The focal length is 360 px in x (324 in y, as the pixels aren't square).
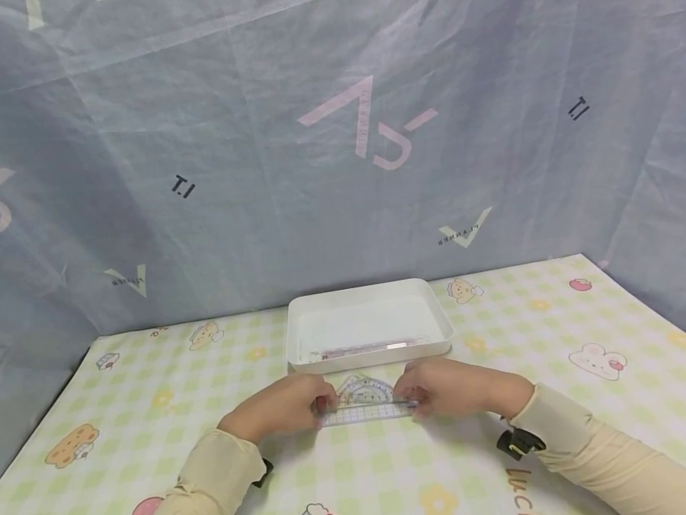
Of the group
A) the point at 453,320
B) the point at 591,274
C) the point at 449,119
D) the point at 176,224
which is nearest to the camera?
the point at 449,119

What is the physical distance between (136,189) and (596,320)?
0.759 metres

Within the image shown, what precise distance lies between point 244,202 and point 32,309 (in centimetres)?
39.7

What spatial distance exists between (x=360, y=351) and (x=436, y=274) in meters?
0.253

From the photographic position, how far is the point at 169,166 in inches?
20.18

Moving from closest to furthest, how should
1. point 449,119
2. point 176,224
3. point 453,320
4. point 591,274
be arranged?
point 449,119, point 176,224, point 453,320, point 591,274

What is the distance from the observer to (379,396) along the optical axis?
526mm

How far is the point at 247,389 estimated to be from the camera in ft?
1.889

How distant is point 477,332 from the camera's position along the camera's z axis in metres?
0.611

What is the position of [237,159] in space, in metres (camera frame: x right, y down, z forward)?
(-0.149, -0.155, 0.511)

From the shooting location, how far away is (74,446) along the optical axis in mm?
528

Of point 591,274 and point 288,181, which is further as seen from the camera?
point 591,274

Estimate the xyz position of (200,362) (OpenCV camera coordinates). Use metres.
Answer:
(-0.255, 0.208, 0.647)

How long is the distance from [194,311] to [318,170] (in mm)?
419

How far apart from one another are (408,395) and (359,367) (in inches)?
3.63

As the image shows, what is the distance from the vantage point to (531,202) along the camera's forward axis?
2.186 ft

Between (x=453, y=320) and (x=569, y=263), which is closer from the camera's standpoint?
(x=453, y=320)

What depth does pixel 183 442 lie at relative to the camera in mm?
504

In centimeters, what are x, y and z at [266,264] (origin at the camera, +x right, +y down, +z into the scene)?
(-13.6, 1.3, 64.4)

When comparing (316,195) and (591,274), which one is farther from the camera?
(591,274)

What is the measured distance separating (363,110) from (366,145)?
0.054 meters

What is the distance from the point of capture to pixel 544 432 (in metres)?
0.351

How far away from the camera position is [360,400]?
523 mm
